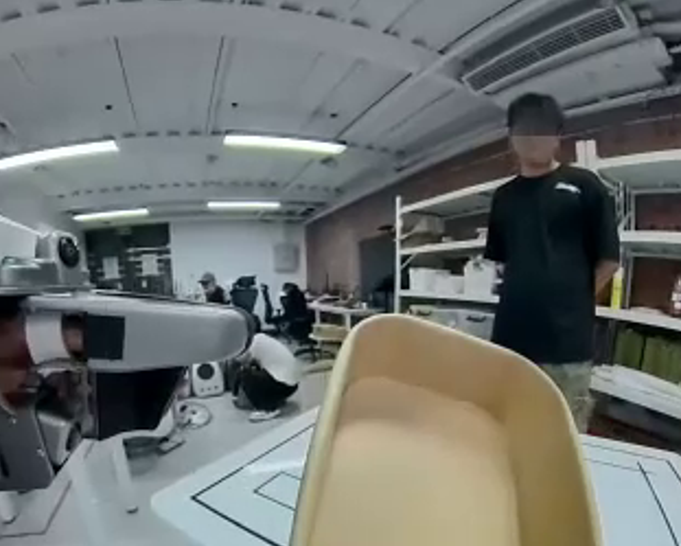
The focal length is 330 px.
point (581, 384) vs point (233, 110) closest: point (581, 384)
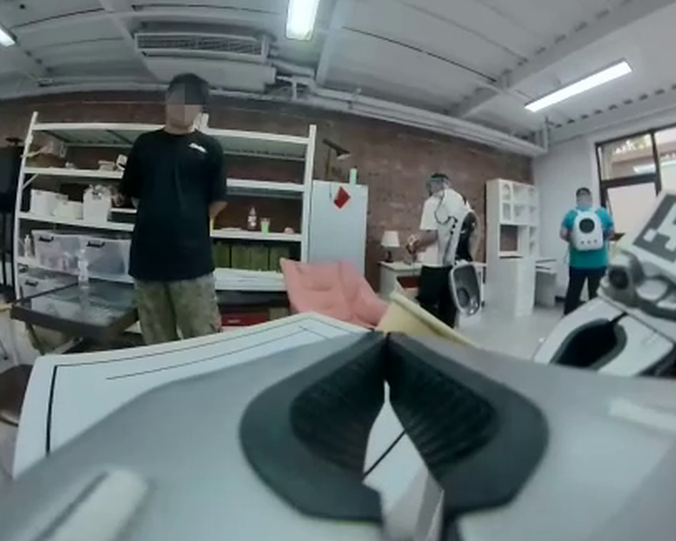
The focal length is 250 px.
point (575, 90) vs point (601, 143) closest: point (575, 90)
